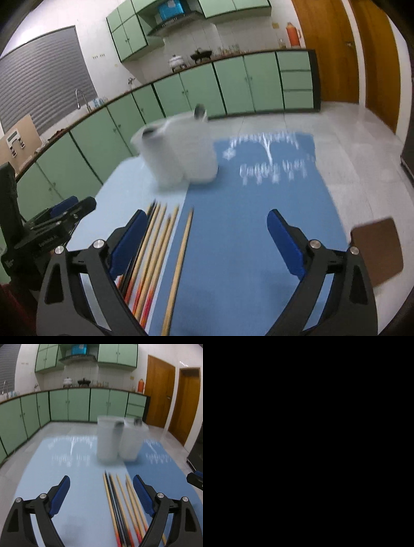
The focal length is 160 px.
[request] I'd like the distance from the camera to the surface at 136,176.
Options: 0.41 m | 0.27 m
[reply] 0.41 m
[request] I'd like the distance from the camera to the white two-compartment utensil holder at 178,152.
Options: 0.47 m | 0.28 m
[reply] 0.28 m
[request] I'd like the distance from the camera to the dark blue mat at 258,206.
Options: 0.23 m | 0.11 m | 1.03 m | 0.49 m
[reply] 0.23 m
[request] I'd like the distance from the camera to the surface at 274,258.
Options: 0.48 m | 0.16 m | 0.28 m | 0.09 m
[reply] 0.16 m
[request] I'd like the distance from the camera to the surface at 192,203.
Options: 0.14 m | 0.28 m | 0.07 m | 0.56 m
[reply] 0.28 m
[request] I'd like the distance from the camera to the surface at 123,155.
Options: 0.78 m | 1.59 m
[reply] 1.59 m
